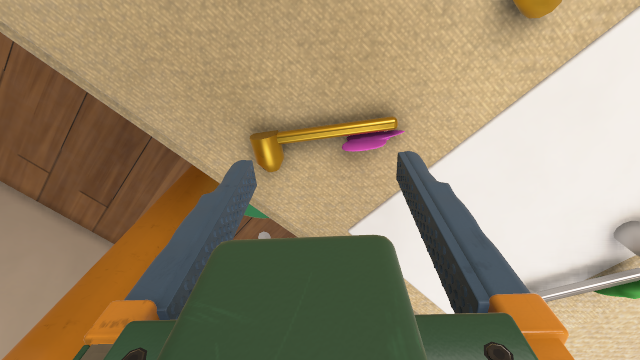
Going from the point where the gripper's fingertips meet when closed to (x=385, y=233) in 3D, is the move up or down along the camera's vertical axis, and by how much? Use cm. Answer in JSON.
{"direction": "down", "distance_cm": 4.9}

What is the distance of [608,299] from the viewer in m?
0.264

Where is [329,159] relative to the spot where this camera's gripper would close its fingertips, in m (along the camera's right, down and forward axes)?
(0.004, -0.008, 0.040)

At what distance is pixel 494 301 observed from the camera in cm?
7.3

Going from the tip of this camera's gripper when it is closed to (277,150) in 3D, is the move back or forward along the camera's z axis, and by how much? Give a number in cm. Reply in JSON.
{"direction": "forward", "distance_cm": 2.6}

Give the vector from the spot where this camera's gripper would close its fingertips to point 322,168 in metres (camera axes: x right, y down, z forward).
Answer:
(-0.001, -0.002, 0.044)

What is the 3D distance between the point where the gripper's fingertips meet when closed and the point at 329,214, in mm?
71

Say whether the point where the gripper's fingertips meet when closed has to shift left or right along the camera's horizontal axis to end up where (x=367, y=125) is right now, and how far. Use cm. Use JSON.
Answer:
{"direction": "right", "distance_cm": 2.7}

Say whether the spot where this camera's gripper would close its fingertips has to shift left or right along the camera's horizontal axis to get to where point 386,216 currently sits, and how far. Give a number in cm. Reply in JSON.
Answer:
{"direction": "right", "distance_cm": 4.9}

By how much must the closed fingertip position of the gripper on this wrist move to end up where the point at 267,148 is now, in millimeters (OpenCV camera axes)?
(-37, -14, 22)

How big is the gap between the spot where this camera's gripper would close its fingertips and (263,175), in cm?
6.5

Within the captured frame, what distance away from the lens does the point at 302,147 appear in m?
0.205

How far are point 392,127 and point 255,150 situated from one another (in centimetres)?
8.9

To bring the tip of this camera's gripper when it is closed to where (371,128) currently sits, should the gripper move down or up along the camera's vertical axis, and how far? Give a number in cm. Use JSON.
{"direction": "up", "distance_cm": 2.6}

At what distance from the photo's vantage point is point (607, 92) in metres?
0.179

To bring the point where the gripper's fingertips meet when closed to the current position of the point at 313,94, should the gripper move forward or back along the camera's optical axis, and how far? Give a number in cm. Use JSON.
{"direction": "forward", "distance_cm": 1.9}

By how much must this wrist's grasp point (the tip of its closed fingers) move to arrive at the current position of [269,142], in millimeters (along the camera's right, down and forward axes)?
(-35, -18, 21)

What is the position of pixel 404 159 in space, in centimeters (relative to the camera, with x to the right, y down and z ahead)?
(4.4, -1.1, 15.2)
